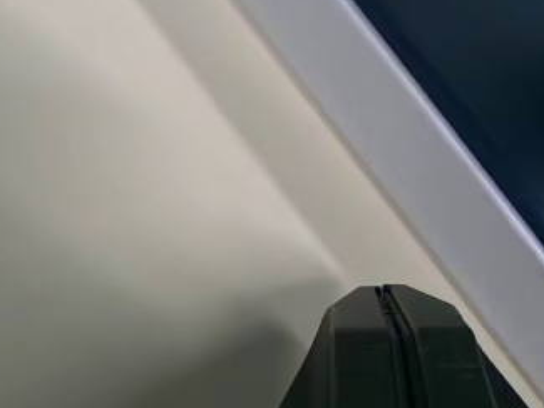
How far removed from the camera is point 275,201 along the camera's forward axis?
12.1cm

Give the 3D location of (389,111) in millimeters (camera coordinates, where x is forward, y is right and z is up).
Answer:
(118, 21, 17)

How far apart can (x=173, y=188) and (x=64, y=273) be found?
0.025 m

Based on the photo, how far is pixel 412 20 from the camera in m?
0.120

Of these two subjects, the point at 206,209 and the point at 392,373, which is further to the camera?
the point at 206,209

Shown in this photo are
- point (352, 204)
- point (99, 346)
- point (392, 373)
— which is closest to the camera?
point (392, 373)

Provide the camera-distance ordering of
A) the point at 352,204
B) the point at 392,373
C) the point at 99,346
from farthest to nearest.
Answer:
the point at 352,204 > the point at 99,346 > the point at 392,373

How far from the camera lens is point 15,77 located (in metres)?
0.111

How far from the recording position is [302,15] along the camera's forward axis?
0.123 metres

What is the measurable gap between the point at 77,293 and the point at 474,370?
57 millimetres

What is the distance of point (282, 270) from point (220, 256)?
0.011 m

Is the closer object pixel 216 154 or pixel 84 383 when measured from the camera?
pixel 84 383

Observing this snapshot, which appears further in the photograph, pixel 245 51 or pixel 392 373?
pixel 245 51

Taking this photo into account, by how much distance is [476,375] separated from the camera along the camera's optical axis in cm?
6.7

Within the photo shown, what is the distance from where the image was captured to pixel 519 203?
113 mm

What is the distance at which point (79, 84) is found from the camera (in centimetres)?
11.5

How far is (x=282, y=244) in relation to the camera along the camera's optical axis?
11.6cm

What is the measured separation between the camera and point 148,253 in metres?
0.104

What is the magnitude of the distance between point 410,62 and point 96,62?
55 millimetres

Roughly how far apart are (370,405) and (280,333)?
44mm

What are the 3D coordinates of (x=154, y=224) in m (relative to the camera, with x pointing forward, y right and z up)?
(0.107, -0.019, -0.003)

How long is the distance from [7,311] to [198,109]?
52mm

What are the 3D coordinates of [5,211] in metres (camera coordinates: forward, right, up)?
(0.098, -0.038, -0.001)
